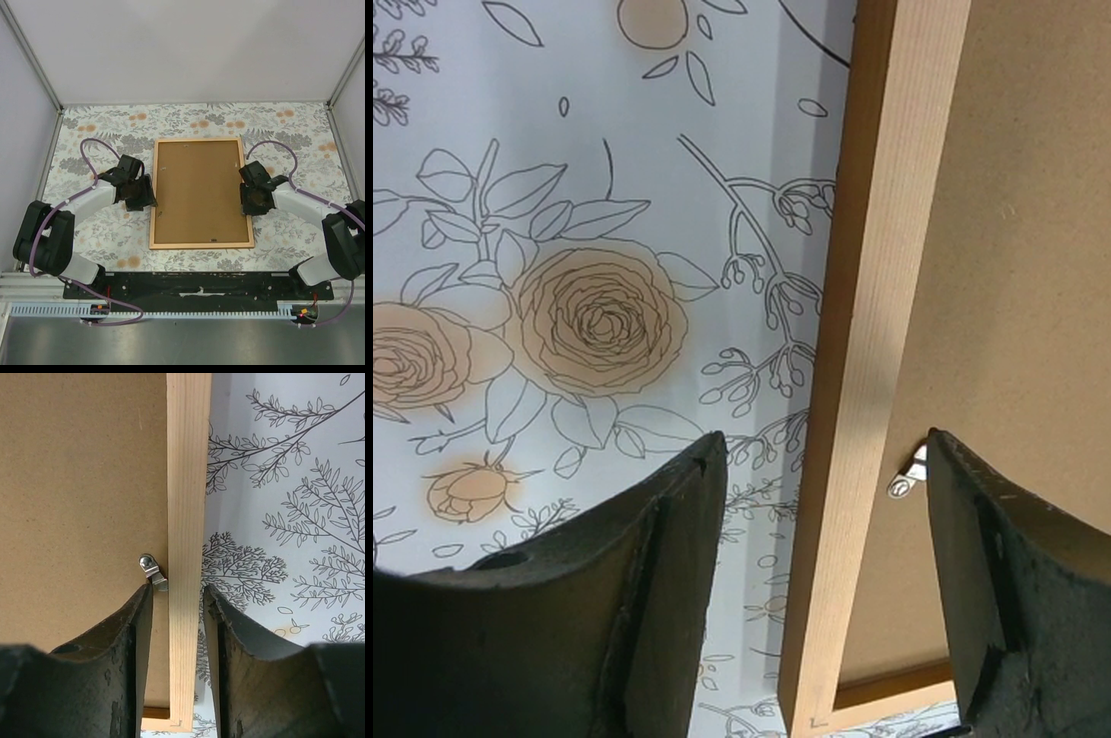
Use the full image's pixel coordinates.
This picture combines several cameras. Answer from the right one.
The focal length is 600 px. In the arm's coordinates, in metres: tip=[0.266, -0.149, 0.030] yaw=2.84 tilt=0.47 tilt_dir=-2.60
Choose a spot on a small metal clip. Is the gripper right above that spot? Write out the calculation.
Small metal clip: pixel (908, 478)
Going straight down, the gripper lands at: (814, 432)
Error right in the image ≈ 0.031 m
Error up in the image ≈ -0.029 m
Image right, in the arm's axes = (cos(yaw), sin(yaw)) = (cos(2.84), sin(2.84)) = (-0.955, 0.297)
Image up, in the arm's axes = (-sin(yaw), cos(yaw)) = (-0.297, -0.955)
Move = error right * image right + error up * image up = 0.031 * (-0.955, 0.297) + (-0.029) * (-0.297, -0.955) = (-0.021, 0.037) m
Goal = tip + move = (0.266, -0.149) + (-0.021, 0.037) = (0.245, -0.112) m
Length of the move = sqrt((-0.021)^2 + 0.037^2) = 0.043 m
Lined up (within 0.02 m)? 0.043 >= 0.02, so no
